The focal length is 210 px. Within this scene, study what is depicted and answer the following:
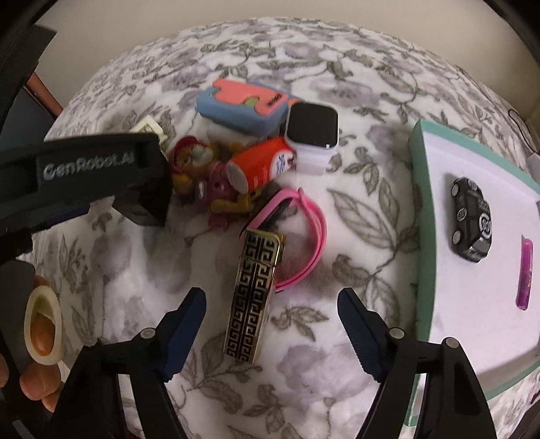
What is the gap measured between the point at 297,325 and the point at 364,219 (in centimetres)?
8.6

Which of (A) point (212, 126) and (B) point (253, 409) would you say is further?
(A) point (212, 126)

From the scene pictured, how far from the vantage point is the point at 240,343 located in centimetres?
10.7

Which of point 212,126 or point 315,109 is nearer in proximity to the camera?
point 315,109

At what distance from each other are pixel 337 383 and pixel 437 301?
9.3 centimetres

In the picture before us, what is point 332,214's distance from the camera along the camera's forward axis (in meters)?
0.145

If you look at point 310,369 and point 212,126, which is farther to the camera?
point 212,126

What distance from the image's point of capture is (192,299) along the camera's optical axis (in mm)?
91

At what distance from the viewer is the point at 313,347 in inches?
4.59

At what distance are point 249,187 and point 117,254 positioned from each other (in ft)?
0.453

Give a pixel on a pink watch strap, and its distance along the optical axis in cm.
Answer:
[306, 235], 14.2 cm

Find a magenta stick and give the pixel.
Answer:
(525, 274)

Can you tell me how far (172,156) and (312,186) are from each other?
0.348 feet

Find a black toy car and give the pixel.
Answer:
(474, 220)

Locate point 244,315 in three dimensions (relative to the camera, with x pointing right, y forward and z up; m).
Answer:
(-0.014, 0.108, -0.053)

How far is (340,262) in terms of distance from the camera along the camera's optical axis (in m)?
0.134

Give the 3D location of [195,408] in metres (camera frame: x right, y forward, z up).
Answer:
(-0.057, 0.104, -0.139)

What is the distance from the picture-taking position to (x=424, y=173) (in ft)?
0.401

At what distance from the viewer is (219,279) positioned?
138 millimetres

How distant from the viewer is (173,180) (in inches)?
5.61
